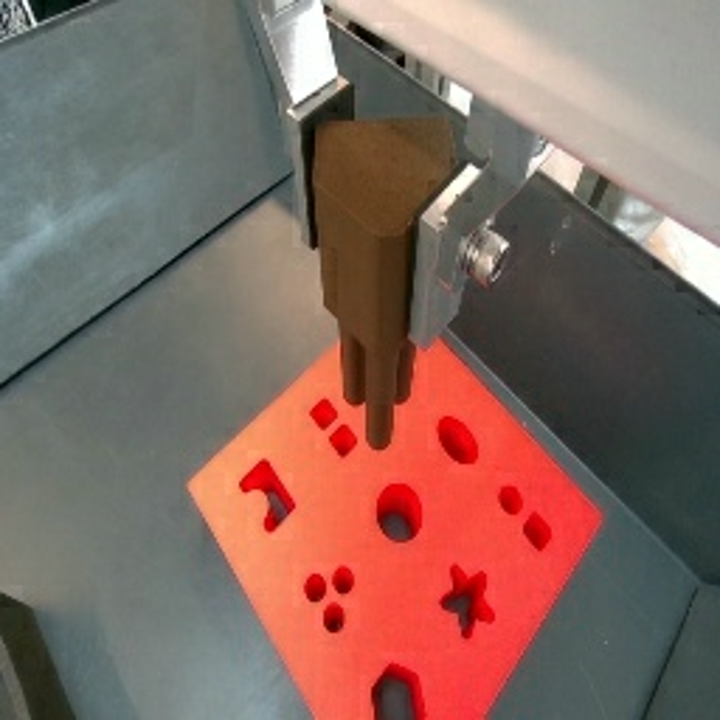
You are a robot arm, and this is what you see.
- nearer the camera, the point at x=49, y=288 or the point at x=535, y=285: The point at x=535, y=285.
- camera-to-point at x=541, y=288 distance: 0.370 m.
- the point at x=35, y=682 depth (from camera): 0.290 m.
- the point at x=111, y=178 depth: 0.468 m.
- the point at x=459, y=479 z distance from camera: 0.345 m.
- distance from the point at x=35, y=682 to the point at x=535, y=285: 0.431 m.
